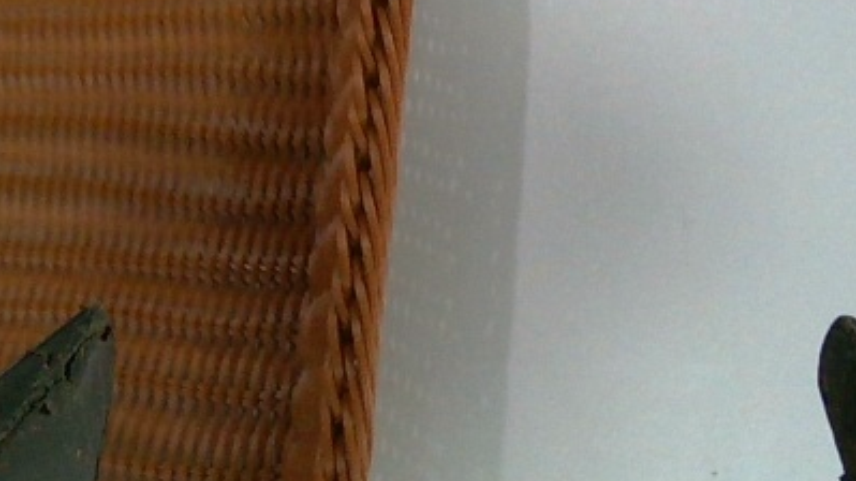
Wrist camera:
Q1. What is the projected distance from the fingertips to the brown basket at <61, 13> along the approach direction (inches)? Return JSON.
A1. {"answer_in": 9.2}

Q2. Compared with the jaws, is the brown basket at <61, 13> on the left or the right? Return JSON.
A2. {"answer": "left"}

